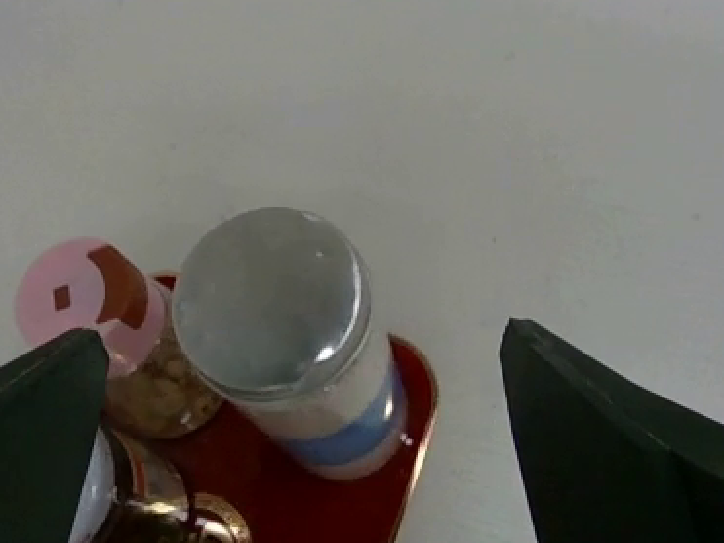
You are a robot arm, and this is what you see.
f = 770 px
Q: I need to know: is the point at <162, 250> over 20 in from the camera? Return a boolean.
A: False
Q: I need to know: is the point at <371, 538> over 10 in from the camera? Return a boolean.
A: True
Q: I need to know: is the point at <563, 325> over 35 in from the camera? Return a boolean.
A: False
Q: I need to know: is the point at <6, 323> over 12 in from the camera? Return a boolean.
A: True
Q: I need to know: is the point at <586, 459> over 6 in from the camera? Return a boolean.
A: False
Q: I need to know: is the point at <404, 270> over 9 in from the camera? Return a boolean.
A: True
